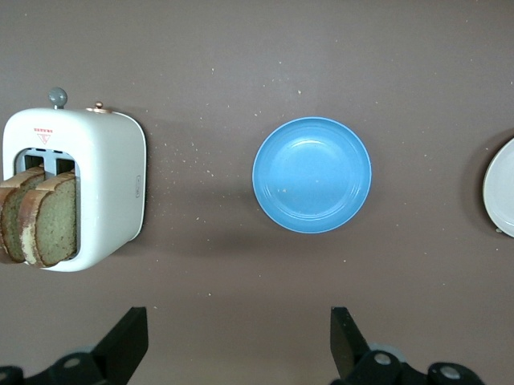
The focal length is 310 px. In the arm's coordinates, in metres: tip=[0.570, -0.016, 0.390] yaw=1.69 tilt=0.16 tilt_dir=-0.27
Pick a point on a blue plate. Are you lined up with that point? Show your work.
Blue plate: pixel (311, 176)
Spot straight below the gripper: (267, 179)
Offset right in the picture ~ 0.077 m
Offset up in the picture ~ 0.002 m
Picture right, in the arm's axes = (cos(yaw), sin(yaw)) = (cos(1.69), sin(1.69)) = (-0.119, 0.993)
Picture up, in the arm's axes = (-sin(yaw), cos(yaw)) = (-0.993, -0.119)
Move = offset right * picture right + offset up * picture up = 0.077 * (-0.119, 0.993) + 0.002 * (-0.993, -0.119) = (-0.011, 0.076) m
Target = tip + move = (0.570, -0.016) + (-0.011, 0.076) = (0.559, 0.060) m
Distance to move = sqrt((-0.011)**2 + 0.076**2) = 0.077 m
Lined up (within 0.02 m)? 0.077 >= 0.02, so no
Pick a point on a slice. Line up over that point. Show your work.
Slice: pixel (46, 216)
Spot straight below the gripper: (267, 179)
Offset right in the picture ~ -0.248 m
Offset up in the picture ~ -0.004 m
Picture right, in the arm's axes = (cos(yaw), sin(yaw)) = (cos(1.69), sin(1.69)) = (-0.119, 0.993)
Picture up, in the arm's axes = (-sin(yaw), cos(yaw)) = (-0.993, -0.119)
Move = offset right * picture right + offset up * picture up = -0.248 * (-0.119, 0.993) + (-0.004) * (-0.993, -0.119) = (0.033, -0.246) m
Target = tip + move = (0.570, -0.016) + (0.033, -0.246) = (0.603, -0.262) m
Distance to move = sqrt(0.033**2 + (-0.246)**2) = 0.248 m
Lined up before the move (within 0.02 m)? 0.248 >= 0.02, so no
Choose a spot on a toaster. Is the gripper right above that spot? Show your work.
Toaster: pixel (99, 142)
Spot straight below the gripper: (267, 179)
Offset right in the picture ~ -0.214 m
Offset up in the picture ~ 0.077 m
Picture right, in the arm's axes = (cos(yaw), sin(yaw)) = (cos(1.69), sin(1.69)) = (-0.119, 0.993)
Picture up, in the arm's axes = (-sin(yaw), cos(yaw)) = (-0.993, -0.119)
Move = offset right * picture right + offset up * picture up = -0.214 * (-0.119, 0.993) + 0.077 * (-0.993, -0.119) = (-0.051, -0.222) m
Target = tip + move = (0.570, -0.016) + (-0.051, -0.222) = (0.519, -0.238) m
Distance to move = sqrt((-0.051)**2 + (-0.222)**2) = 0.228 m
Lined up (within 0.02 m)? 0.228 >= 0.02, so no
